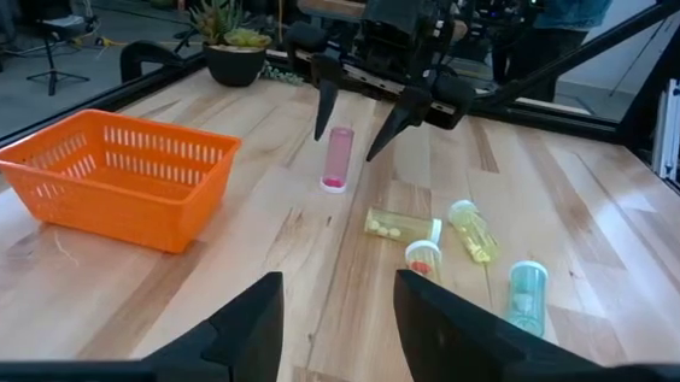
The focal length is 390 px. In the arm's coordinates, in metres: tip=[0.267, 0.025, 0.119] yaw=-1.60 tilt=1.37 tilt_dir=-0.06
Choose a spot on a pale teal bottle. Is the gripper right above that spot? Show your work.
Pale teal bottle: pixel (528, 275)
Spot straight below the gripper: below the image
Offset right in the image ~ 0.171 m
Offset up in the image ~ 0.144 m
Image right, in the arm's axes = (cos(yaw), sin(yaw)) = (cos(-1.60), sin(-1.60)) = (-0.029, -1.000)
Image up, in the arm's axes = (-sin(yaw), cos(yaw)) = (1.000, -0.029)
Move = offset right * image right + offset up * image up = 0.171 * (-0.029, -1.000) + 0.144 * (1.000, -0.029) = (0.139, -0.175) m
Target = tip + move = (0.267, 0.025) + (0.139, -0.175) = (0.406, -0.150) m
Distance to move = sqrt(0.139**2 + (-0.175)**2) = 0.223 m
Lined up (within 0.02 m)? 0.223 >= 0.02, so no
